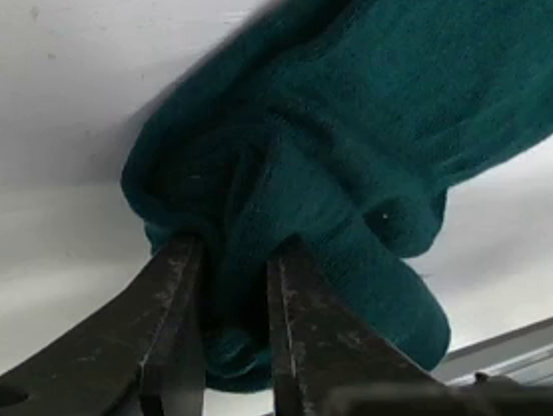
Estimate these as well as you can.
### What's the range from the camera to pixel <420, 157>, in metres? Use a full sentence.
From where the picture was taken, pixel <420, 157> is about 0.166 m away.

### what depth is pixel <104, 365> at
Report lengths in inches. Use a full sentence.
The depth of pixel <104, 365> is 3.3 in.

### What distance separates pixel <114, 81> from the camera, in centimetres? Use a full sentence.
The distance between the lens and pixel <114, 81> is 12.9 cm.

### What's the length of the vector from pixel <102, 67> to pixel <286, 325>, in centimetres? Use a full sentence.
Between pixel <102, 67> and pixel <286, 325>, the distance is 5.6 cm.

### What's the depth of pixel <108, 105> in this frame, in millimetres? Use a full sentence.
Measured from the camera, pixel <108, 105> is 133 mm away.

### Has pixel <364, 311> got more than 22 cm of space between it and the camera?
no

